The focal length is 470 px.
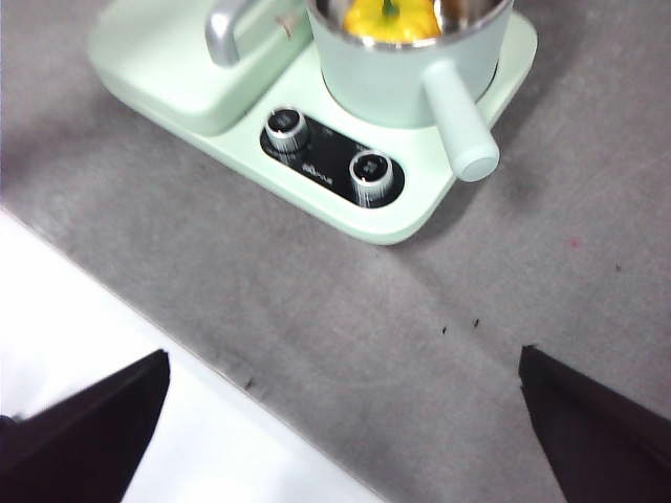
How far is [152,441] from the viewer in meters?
0.364

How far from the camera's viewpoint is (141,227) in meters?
0.448

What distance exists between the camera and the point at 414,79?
1.108ft

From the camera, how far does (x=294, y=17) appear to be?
1.370ft

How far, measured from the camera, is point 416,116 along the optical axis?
0.377 m

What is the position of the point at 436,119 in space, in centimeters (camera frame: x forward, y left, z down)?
(31.7, -6.2, -8.7)

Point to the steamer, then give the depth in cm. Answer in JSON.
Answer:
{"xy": [404, 73], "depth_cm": 33.6}

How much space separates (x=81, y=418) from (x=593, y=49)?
0.539 metres

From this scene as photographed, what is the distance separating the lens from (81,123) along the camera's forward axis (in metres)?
0.510

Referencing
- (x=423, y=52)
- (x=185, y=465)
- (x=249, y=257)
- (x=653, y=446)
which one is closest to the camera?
(x=653, y=446)

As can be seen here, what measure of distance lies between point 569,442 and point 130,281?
404 mm

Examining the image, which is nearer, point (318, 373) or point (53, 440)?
point (53, 440)

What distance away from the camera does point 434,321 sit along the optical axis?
0.378 metres

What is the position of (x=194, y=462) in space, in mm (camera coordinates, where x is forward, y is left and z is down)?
(354, 111, 159)

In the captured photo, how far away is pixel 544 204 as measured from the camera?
1.347 feet

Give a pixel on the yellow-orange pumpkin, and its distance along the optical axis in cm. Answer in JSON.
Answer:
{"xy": [390, 19], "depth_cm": 37.2}

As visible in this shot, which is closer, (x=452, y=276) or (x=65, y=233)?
(x=452, y=276)

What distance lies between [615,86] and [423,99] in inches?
8.93

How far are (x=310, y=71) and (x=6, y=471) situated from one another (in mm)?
408
